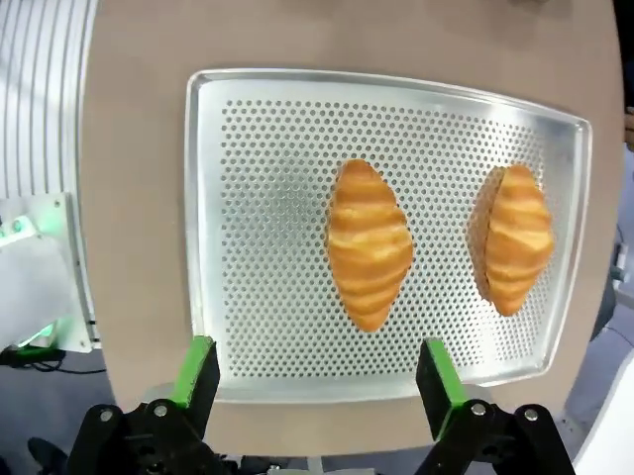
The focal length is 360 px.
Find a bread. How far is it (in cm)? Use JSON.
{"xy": [370, 247], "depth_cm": 26.7}
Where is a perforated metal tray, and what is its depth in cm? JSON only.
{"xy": [271, 134], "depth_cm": 28.5}
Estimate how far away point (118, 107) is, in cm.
26.8
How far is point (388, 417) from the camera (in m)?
0.367
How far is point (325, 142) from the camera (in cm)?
29.1
